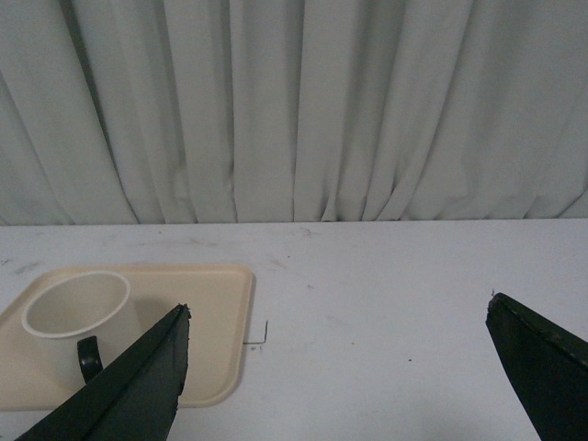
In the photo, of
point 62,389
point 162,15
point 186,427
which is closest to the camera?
point 186,427

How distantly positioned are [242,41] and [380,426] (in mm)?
469

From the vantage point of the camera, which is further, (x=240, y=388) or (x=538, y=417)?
(x=240, y=388)

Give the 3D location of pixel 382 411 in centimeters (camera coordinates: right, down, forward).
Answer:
(8.6, 18.0, 35.2)

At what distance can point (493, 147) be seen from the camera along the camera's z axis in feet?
1.857

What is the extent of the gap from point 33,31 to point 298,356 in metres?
0.521

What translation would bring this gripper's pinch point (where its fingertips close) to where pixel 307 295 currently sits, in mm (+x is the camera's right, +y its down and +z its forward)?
(10, 73, 395)

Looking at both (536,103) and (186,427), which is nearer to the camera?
(186,427)

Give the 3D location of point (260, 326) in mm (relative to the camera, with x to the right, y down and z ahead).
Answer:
(-41, 124, 447)

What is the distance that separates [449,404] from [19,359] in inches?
18.18

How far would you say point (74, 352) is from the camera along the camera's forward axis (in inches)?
13.33

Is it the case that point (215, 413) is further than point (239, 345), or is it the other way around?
point (239, 345)

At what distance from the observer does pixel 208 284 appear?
51.4 centimetres

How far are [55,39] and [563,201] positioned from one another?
821mm

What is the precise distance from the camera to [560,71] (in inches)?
19.57

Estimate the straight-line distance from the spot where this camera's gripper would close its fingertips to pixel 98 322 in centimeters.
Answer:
30.4

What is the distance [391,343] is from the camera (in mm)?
424

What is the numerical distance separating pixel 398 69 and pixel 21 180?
61.6 cm

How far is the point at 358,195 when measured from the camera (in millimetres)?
629

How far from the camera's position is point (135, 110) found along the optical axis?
20.96 inches

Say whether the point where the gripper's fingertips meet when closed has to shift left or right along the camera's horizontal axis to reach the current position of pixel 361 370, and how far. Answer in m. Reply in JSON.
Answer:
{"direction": "right", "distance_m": 0.064}

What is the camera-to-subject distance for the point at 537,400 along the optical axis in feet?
0.270

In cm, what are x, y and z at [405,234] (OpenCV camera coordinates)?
(18.9, 1.7, 62.3)

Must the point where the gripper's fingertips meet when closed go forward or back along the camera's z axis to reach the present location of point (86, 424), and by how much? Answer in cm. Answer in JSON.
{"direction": "back", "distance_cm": 4.0}

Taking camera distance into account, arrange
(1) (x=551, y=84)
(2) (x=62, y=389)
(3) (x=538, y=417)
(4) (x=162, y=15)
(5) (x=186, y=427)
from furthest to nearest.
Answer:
(1) (x=551, y=84)
(4) (x=162, y=15)
(2) (x=62, y=389)
(5) (x=186, y=427)
(3) (x=538, y=417)

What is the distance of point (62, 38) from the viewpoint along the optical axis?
1.549ft

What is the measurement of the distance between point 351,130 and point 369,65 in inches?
3.67
